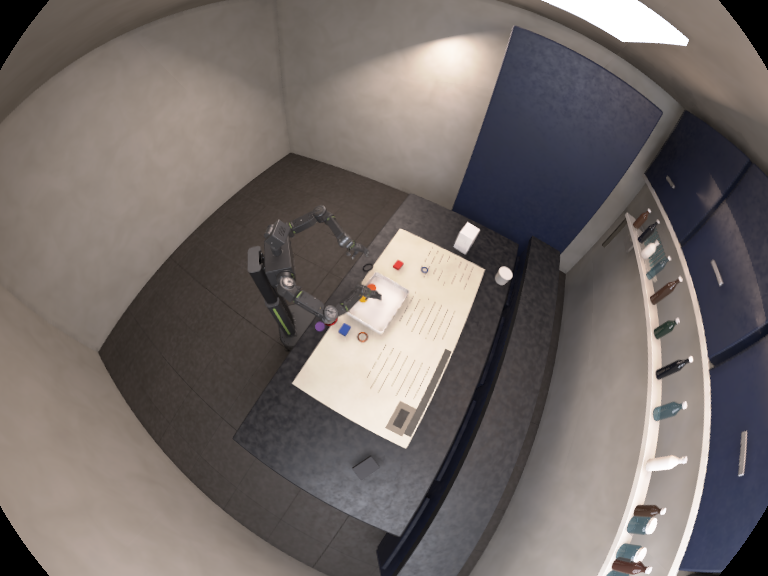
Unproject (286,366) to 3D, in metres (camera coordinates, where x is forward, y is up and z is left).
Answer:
(1.645, -0.524, 0.651)

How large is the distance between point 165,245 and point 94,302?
4.333 ft

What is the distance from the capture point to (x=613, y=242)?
7.573ft

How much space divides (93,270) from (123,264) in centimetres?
46.0

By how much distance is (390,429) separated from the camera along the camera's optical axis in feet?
4.85

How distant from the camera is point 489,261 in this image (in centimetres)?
227.0

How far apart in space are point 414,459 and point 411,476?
0.12m

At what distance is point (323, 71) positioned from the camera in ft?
9.04

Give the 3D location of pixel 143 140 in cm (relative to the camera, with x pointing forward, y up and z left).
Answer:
(177.4, 165.5, 269.8)

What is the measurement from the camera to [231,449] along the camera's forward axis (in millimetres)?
1923

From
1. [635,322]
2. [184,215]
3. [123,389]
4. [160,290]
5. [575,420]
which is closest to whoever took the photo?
[635,322]

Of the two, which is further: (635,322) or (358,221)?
(358,221)

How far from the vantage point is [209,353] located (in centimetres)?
237.7

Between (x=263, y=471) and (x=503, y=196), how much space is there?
11.345 ft

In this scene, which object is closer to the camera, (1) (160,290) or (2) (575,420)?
(2) (575,420)

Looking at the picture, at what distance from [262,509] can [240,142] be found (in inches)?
181.08

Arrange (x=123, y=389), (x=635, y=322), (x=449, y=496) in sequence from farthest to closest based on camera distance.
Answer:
(x=123, y=389)
(x=635, y=322)
(x=449, y=496)

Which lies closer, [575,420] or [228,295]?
[575,420]

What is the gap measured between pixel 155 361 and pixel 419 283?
306.5 centimetres

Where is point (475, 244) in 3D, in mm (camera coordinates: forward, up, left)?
(2358, 405, -852)

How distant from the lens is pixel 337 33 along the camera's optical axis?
2.21 metres

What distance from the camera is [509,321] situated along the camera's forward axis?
2085 mm

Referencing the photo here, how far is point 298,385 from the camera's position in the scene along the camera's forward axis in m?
1.56
